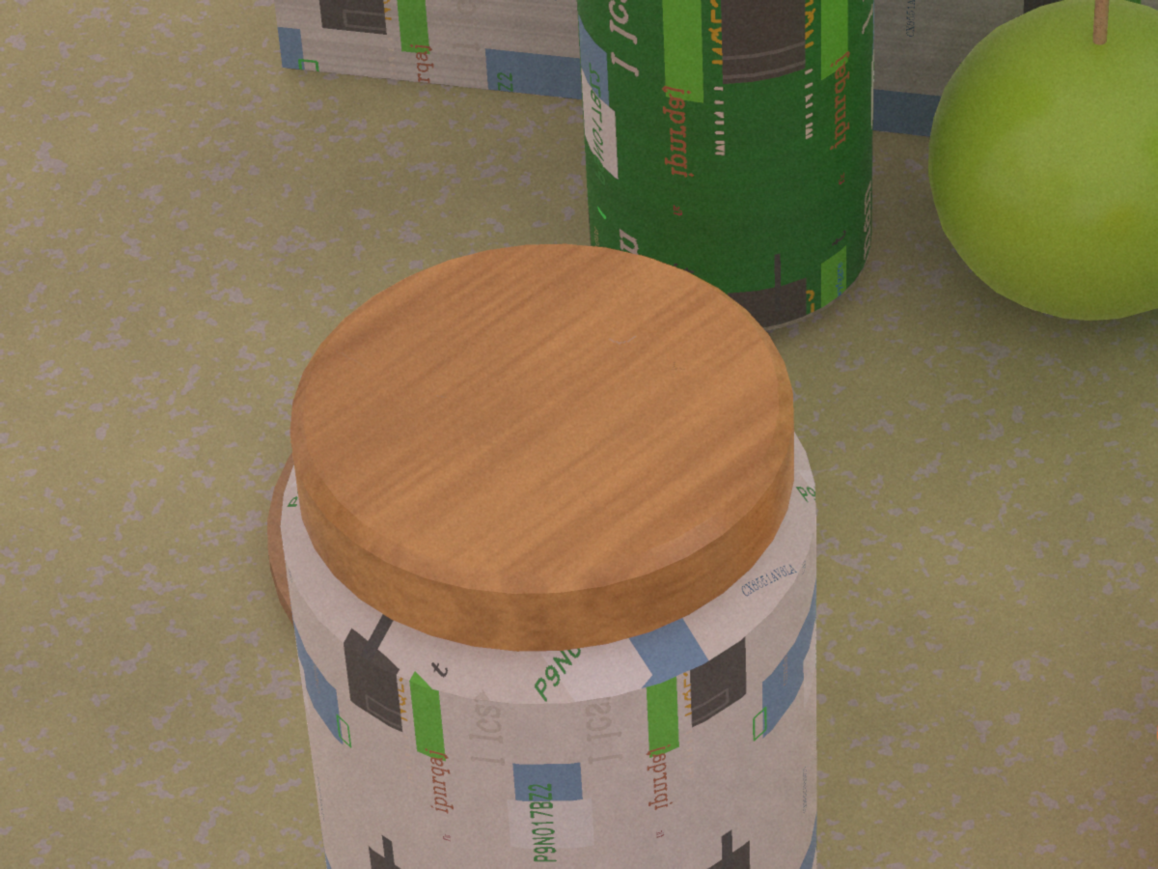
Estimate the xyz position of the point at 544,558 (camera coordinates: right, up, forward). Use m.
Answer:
(-0.004, -0.016, 0.512)

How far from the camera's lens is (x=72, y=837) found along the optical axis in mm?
648

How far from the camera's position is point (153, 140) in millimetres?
778

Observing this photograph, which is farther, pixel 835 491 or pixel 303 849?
pixel 835 491

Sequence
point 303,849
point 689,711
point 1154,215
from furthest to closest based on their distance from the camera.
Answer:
point 1154,215 → point 303,849 → point 689,711

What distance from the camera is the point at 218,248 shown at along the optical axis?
29.66 inches

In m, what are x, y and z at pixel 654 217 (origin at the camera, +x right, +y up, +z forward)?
(0.014, 0.039, 0.709)

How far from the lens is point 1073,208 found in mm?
692

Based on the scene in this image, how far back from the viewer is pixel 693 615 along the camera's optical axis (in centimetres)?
52.5

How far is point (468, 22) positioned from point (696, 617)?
271 millimetres

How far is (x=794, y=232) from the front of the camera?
71.0 cm

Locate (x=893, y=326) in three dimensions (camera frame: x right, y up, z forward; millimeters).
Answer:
(58, 20, 729)

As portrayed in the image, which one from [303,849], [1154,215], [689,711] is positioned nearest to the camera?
[689,711]

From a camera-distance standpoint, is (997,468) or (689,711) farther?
(997,468)

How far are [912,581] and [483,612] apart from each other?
0.596ft

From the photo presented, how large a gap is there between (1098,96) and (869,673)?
0.365 ft

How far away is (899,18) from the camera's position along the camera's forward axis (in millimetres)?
749

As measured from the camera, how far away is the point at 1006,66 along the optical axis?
0.702 m

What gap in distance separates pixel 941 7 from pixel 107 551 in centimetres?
18.9

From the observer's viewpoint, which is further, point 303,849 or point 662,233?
point 662,233

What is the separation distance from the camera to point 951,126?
0.707 meters

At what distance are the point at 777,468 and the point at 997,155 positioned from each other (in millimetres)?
186

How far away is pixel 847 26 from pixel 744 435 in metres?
0.177
